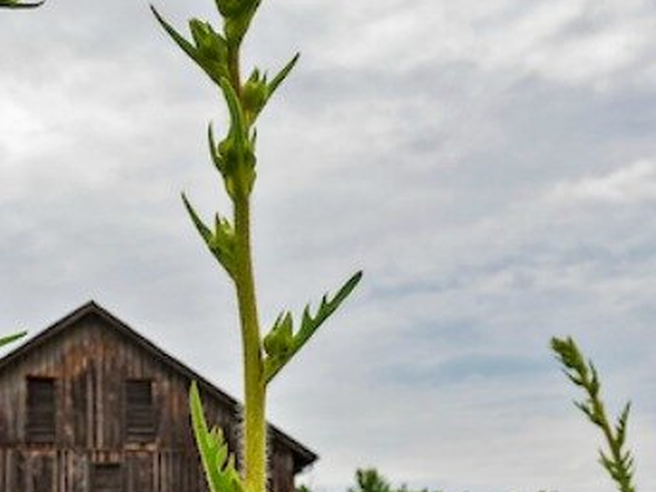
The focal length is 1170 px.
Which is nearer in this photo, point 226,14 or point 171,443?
point 226,14

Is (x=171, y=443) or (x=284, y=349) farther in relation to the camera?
(x=171, y=443)

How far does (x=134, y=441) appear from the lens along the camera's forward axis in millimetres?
28948

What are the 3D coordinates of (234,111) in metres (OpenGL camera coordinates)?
(-0.10, 0.15, -1.28)

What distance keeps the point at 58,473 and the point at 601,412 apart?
2656 centimetres

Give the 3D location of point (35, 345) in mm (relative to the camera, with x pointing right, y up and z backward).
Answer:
(-7226, -2454, -29004)

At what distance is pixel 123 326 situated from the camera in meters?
29.5

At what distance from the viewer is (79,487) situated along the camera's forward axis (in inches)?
1116

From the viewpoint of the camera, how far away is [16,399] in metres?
28.7

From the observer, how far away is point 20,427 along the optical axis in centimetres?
2852

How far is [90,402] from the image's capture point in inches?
1142

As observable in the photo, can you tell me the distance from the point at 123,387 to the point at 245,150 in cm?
2860

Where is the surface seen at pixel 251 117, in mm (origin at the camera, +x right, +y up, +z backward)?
(-91, 153, -1396)

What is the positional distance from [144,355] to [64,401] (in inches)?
88.7

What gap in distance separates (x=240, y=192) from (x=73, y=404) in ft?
93.8

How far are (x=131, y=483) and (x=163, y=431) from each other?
1.47 metres

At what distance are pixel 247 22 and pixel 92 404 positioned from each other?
2848 centimetres

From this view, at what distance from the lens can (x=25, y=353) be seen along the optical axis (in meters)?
28.9

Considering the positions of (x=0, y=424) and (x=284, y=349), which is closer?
(x=284, y=349)

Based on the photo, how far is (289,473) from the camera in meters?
29.4
